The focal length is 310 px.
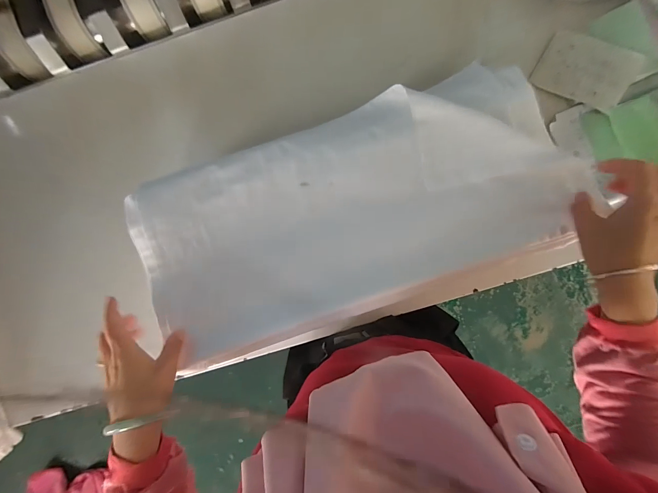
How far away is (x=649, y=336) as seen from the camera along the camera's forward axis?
11.49 inches

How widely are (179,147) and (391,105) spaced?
0.356 meters

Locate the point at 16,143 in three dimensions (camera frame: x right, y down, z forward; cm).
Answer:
(-55.3, -18.2, 54.1)

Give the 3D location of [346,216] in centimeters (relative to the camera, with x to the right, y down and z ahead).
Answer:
(2.3, -4.1, 42.0)

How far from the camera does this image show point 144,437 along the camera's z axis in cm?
29.5

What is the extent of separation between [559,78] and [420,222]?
0.333m

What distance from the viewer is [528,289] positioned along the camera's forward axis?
4.234 ft

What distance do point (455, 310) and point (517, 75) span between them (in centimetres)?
106.3

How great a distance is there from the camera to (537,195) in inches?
14.77

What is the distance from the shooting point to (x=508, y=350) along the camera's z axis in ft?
4.299

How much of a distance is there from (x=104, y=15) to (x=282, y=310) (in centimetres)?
55.4

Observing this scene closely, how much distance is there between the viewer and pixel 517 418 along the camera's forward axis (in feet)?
0.616

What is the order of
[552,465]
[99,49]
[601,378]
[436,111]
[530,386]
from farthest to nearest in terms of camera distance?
[530,386] → [99,49] → [436,111] → [601,378] → [552,465]

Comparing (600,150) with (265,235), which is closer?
(265,235)

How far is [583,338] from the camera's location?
13.40 inches

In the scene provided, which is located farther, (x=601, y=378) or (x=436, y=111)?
(x=436, y=111)

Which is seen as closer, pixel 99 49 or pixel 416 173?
pixel 416 173

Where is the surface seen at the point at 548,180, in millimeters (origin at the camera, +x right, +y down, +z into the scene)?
(266, -80, 372)

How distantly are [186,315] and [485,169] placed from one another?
42.7 cm

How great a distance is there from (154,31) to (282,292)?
515 mm

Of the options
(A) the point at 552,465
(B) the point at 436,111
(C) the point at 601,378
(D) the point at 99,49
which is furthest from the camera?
(D) the point at 99,49

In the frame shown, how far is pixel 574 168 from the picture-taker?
1.202 feet

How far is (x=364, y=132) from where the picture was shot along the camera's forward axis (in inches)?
16.13
